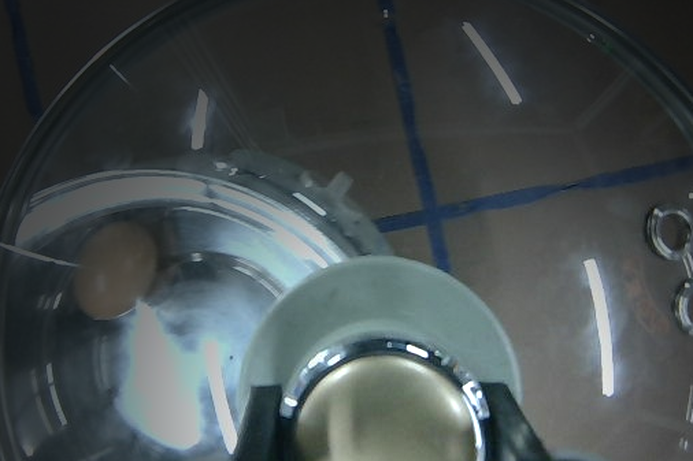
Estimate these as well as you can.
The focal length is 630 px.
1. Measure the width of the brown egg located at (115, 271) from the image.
I'd say 39 mm.
